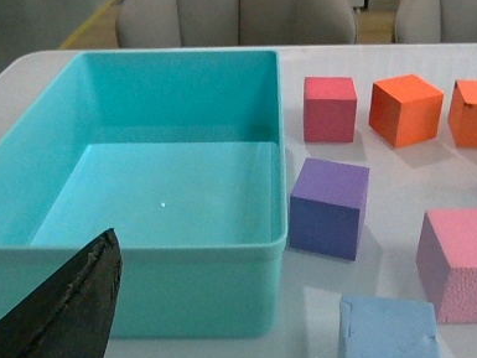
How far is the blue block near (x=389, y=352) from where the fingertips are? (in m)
0.225 metres
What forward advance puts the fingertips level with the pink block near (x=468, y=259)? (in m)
0.173 metres
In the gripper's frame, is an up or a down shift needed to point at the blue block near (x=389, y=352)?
Down
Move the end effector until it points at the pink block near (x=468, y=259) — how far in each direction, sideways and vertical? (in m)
Right 0.135 metres, down 0.187 metres
